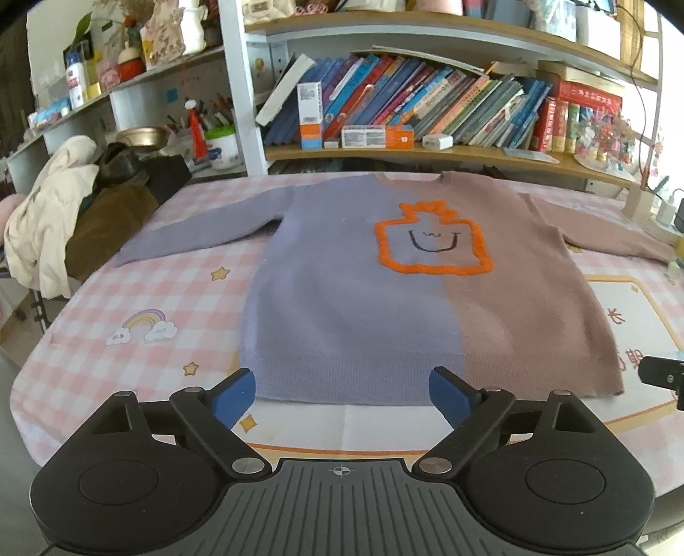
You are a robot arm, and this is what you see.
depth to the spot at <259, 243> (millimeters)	420
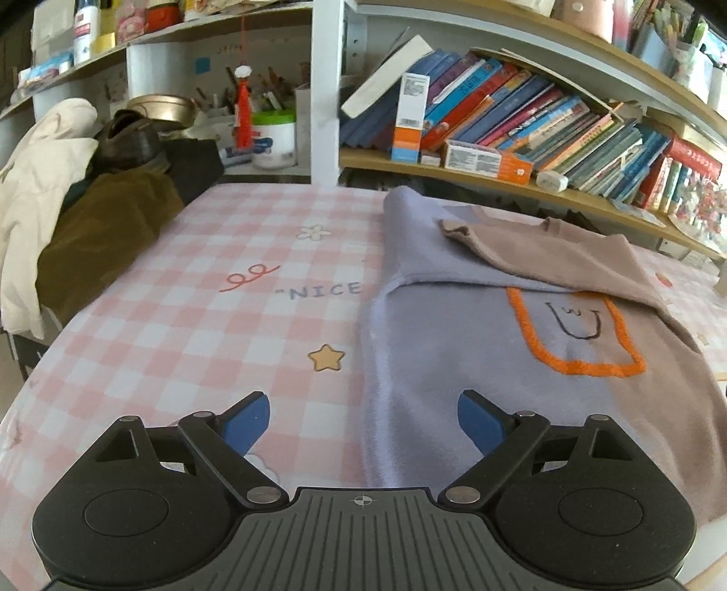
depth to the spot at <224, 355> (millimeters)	235
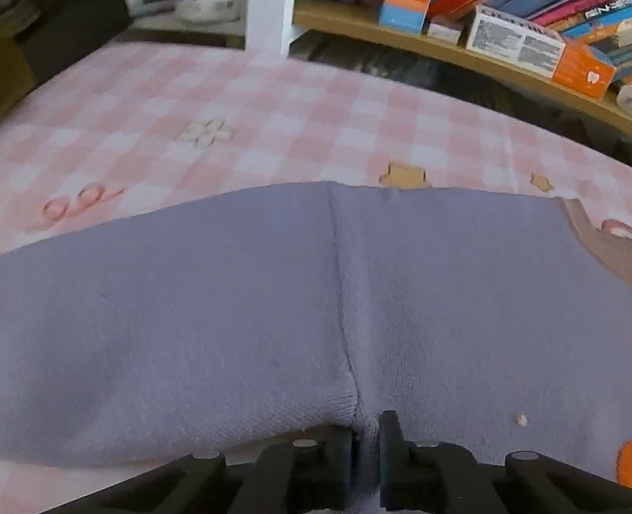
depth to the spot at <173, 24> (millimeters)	473
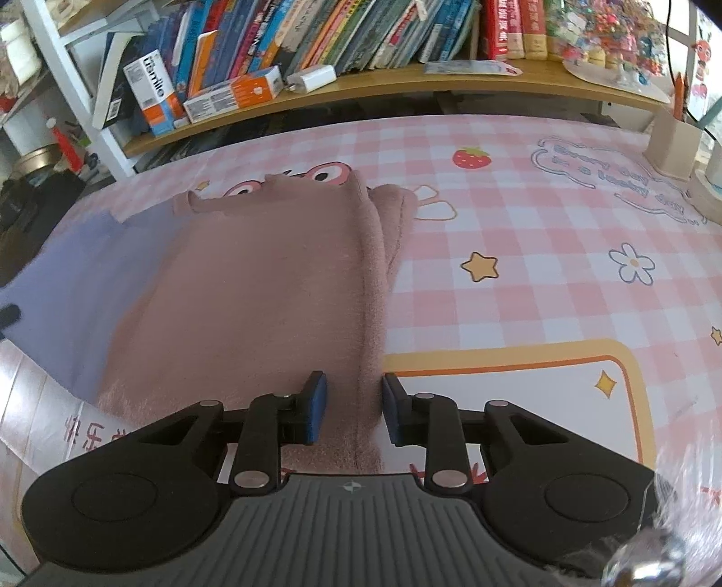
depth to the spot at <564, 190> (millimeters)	240
